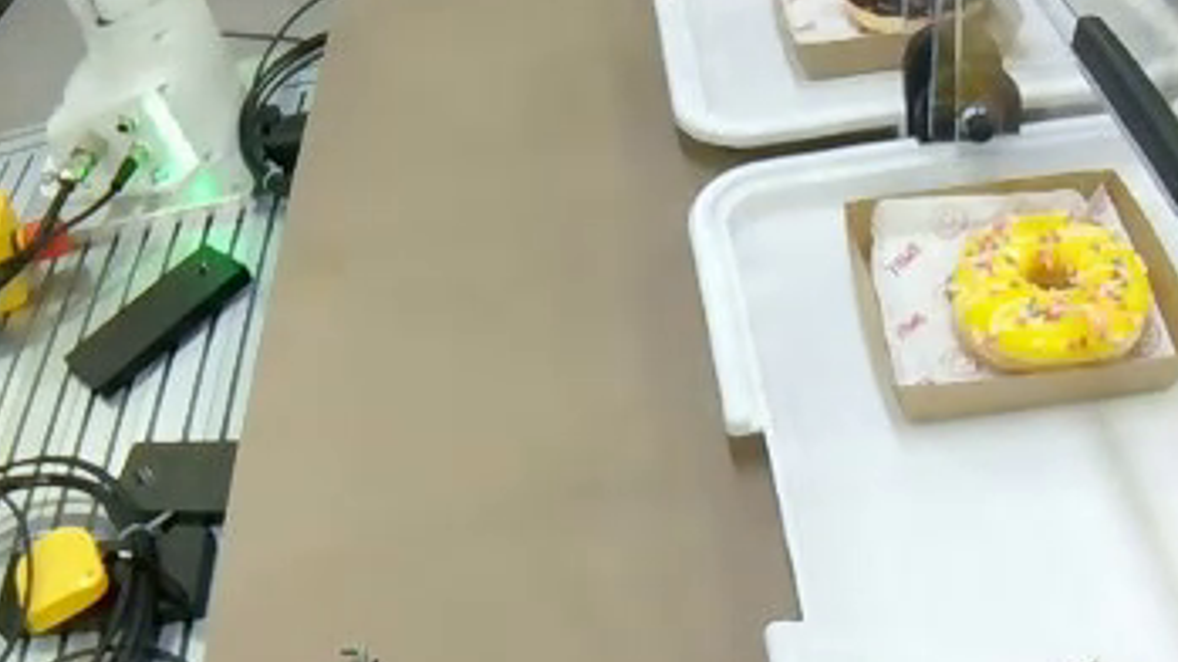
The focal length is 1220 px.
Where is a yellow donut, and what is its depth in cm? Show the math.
Location: (1048, 288)
Edge pixels: (953, 293), (1149, 293)
Size in the image = 1149 - 953 = 196 px
Real size ≈ 9.0 cm
Distance = focal length * real size / size in the image = 1220 * 9.0 / 196 = 56.0 cm
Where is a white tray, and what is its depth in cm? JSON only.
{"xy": [1176, 542], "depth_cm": 46.4}
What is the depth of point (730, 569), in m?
0.493
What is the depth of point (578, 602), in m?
0.491
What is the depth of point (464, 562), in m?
0.513
